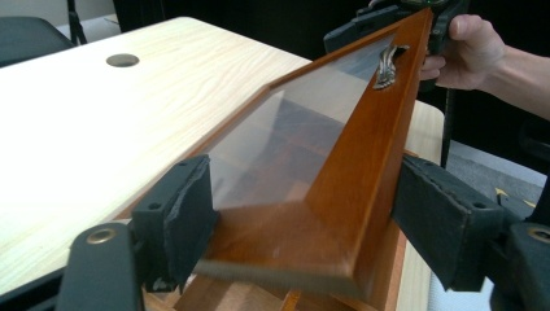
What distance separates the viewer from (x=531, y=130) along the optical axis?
0.379 m

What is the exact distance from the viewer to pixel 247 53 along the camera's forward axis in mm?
564

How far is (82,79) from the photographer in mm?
410

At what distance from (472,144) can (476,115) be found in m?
0.199

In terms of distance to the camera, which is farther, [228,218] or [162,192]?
[228,218]

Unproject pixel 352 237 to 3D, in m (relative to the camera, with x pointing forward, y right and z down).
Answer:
(0.063, 0.018, 0.019)

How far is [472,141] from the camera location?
163.1cm

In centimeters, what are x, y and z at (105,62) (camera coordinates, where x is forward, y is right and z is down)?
(45.4, -27.4, -15.0)

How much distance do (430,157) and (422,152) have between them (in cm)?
1.3

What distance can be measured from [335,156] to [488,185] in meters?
1.929

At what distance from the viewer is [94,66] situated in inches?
17.31

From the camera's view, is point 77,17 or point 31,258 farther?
point 77,17

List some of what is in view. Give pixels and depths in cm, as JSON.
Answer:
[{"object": "small metal handle", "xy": [385, 65], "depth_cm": 15.8}]

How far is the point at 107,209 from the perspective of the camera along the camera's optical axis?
10.39 inches

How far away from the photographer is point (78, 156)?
12.00 inches

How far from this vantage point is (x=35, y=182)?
27.3 centimetres

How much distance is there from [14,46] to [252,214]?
3.815 ft

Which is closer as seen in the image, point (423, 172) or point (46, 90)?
point (423, 172)
